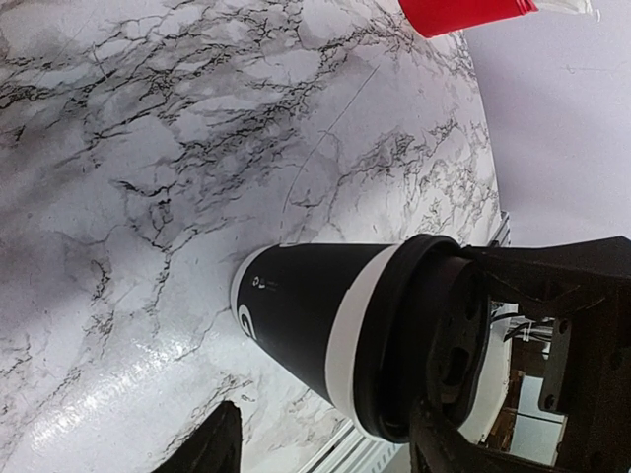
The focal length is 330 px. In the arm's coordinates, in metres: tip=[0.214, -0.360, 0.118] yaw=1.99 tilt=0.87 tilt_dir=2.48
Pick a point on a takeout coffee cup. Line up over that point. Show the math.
Takeout coffee cup: at (297, 319)
Spot straight below the gripper: (183, 333)
Offset right in the image ≈ 0.020 m
Offset up in the image ≈ 0.021 m
Image right, in the arm's axes = (cos(yaw), sin(yaw)) = (cos(1.99), sin(1.99)) = (-0.407, 0.913)
Image up, in the arm's axes = (-sin(yaw), cos(yaw)) = (-0.913, -0.407)
Move = offset right · image right + offset up · image up = 0.020 · (-0.407, 0.913) + 0.021 · (-0.913, -0.407) = (-0.027, 0.010) m
Goal = tip + move = (0.214, -0.360) + (-0.027, 0.010) = (0.187, -0.350) m
Distance to move = √((-0.027)² + 0.010²) = 0.029 m
Already lined up (within 0.02 m)? 0.029 ≥ 0.02, so no
